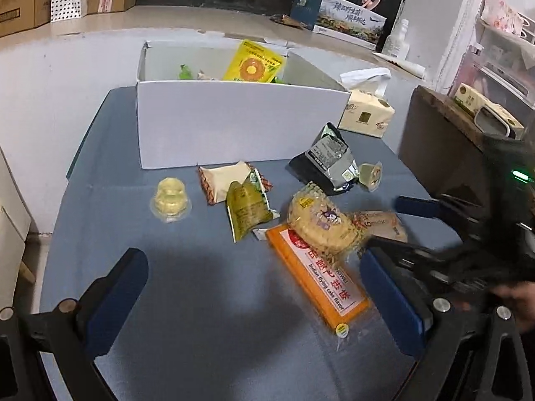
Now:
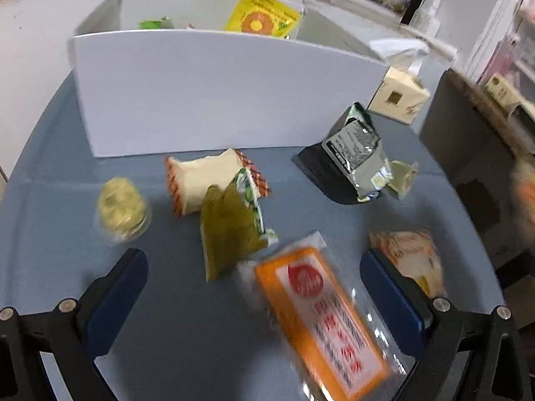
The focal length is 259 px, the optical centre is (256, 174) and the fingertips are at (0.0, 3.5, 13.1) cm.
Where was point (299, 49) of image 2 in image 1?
[284, 90]
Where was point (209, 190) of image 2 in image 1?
[231, 184]
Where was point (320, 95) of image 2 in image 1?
[301, 120]
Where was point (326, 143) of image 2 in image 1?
[308, 152]
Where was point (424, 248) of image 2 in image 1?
[389, 221]
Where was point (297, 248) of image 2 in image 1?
[293, 220]
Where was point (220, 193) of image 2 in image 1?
[240, 185]
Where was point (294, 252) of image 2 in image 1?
[292, 222]
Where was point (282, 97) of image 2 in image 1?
[275, 123]
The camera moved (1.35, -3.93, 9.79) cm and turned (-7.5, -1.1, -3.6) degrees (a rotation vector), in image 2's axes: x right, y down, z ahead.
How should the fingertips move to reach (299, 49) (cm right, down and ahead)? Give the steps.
Match in image 1: (284, 90)
Lens distortion: too large to triangulate
Depth ≈ 18.3 cm
Right of the camera ≈ 3.4 cm
Down from the camera ≈ -9.8 cm
From the fingertips = (right, down, depth) - fingertips = (3.4, -9.8, 18.3) - (0.0, 3.5, 13.1) = (3.4, -13.3, 5.2) cm
Between the fingers? no
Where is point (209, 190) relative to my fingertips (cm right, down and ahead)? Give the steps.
Match in image 1: (231, 184)
Lens distortion: small
Without the rotation = (231, 184) rotated by (7.5, 1.1, 3.6) degrees = (236, 149)
Shift in y = 149 - 190 = -41 px
Pixels from centre = 149 - 174 = -25 px
Depth = (focal length * move down - pixels from centre * move ahead) / shift = (259 * (-3.93) - (-25) * 9.79) / (-41) = (-1017.87 - (-244.75)) / (-41) = -773.12 / (-41) = 18.9 cm
Right of the camera = (x - centre x) * depth / focal length = (209 - 256) * 18.9 / 259 = -3.4 cm
Down from the camera = (y - centre y) * depth / focal length = (190 - 174) * 18.9 / 259 = 1.2 cm
From the fingertips = (right, down, depth) - fingertips = (-3.4, 1.2, 18.9) - (0.0, 3.5, 13.1) = (-3.4, -2.3, 5.8) cm
Between the fingers? no
